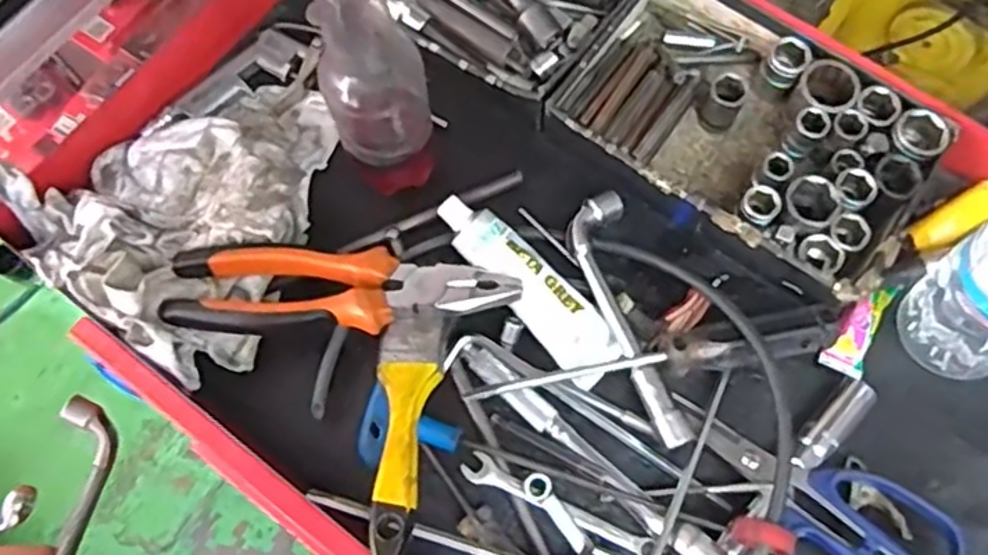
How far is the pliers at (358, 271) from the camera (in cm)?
43.5
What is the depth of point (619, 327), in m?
0.44
